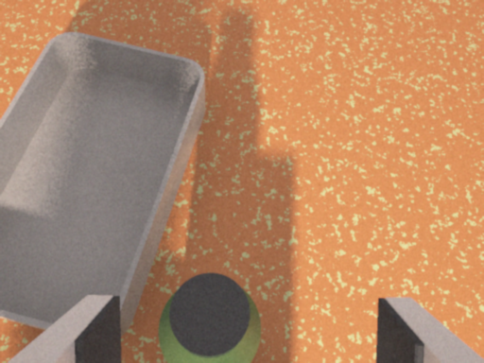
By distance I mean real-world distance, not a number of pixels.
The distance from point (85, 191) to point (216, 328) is 21.7 cm.
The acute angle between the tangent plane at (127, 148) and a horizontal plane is 0 deg.
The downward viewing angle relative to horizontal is 64 deg.
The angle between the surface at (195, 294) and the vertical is 90 deg.
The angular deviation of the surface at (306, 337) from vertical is 90 deg.
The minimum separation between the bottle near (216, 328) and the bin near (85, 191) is 3.4 cm.
